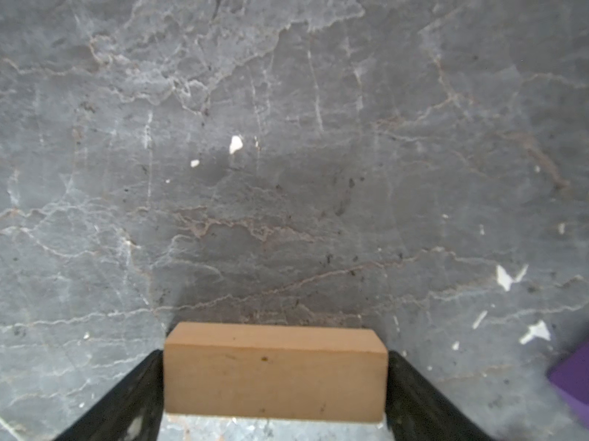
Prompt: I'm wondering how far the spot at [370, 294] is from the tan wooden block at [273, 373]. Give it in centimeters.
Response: 4.4 cm

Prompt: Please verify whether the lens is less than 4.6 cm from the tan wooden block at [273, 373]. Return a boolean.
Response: false

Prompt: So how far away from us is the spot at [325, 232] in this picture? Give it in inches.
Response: 3.7 in

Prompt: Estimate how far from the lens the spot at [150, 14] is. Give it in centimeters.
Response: 8.4 cm

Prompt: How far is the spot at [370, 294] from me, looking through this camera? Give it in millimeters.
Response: 97 mm

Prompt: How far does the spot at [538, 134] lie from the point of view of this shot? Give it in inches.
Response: 3.8 in

